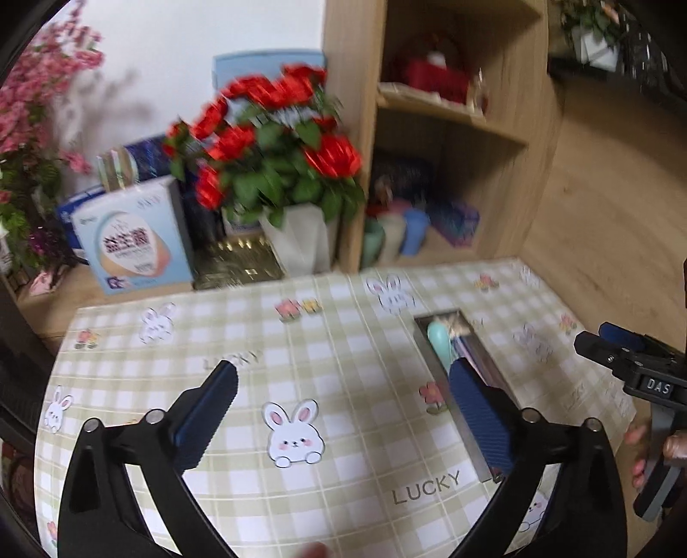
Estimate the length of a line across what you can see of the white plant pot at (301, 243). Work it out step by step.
Actual span ≈ 11.2 cm
Edges: (273, 248), (328, 234)
Apparent span = √((328 − 273)² + (248 − 234)²) = 57 px
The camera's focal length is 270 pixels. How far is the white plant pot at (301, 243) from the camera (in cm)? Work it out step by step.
Depth = focal length × actual span / apparent span = 270 × 11.2 / 57 = 53.1 cm
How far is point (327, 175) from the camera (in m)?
0.340
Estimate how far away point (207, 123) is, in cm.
29.1
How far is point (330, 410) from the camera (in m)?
0.324
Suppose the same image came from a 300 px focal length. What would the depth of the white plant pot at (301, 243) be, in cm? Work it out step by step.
Depth = focal length × actual span / apparent span = 300 × 11.2 / 57 = 58.9 cm
